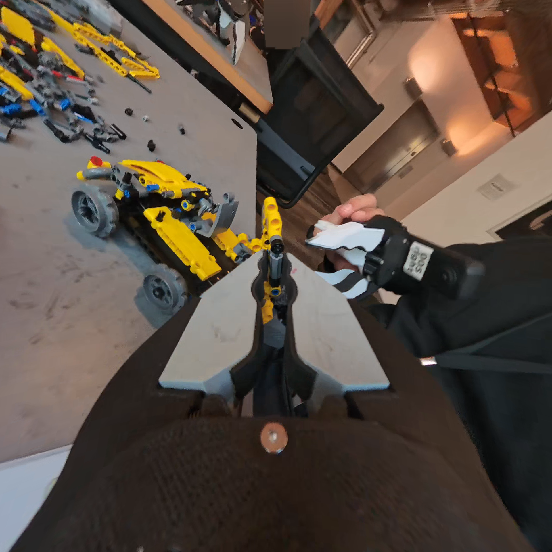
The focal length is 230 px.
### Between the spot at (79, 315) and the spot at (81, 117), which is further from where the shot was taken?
the spot at (81, 117)

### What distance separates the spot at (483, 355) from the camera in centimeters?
about 25.1 centimeters

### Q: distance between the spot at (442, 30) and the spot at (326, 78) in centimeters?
about 523.9 centimeters

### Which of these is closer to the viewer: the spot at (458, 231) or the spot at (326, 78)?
the spot at (326, 78)

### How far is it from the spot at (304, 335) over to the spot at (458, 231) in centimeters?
about 299.8 centimeters

